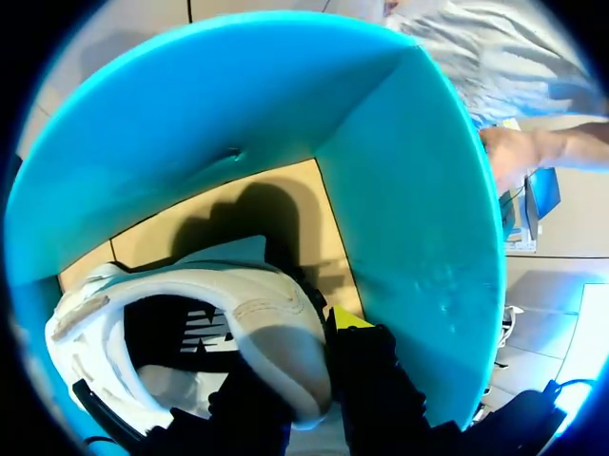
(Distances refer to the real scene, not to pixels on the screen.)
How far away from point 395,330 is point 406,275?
2.49 inches

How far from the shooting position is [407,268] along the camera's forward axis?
0.352 feet

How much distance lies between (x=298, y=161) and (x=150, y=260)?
0.156 metres

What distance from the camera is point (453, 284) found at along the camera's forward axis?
3.03 inches

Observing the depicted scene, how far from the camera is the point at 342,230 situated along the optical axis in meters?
0.172

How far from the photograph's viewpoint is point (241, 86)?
52 millimetres

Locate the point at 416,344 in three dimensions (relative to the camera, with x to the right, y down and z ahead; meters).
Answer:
(0.072, 0.081, 0.118)

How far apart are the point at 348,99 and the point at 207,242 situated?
141 millimetres

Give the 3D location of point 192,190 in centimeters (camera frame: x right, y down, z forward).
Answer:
(-9.4, -3.2, 12.6)

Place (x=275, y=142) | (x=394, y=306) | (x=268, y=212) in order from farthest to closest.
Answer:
1. (x=268, y=212)
2. (x=394, y=306)
3. (x=275, y=142)

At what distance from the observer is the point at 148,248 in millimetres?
125

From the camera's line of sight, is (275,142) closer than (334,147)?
Yes

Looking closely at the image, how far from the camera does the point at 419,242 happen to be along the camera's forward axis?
92mm

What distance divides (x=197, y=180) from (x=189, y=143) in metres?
0.048

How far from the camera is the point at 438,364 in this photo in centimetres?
9.7

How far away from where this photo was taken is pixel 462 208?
0.063 metres

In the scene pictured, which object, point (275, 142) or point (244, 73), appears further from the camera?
point (275, 142)

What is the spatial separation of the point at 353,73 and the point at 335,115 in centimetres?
3.9

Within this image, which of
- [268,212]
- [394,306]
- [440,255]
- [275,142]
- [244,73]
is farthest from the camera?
[268,212]

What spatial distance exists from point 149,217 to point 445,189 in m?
0.204

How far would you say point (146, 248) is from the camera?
124 millimetres

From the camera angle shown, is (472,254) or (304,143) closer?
(472,254)

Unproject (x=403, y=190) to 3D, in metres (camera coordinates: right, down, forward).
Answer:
(0.042, -0.021, 0.090)
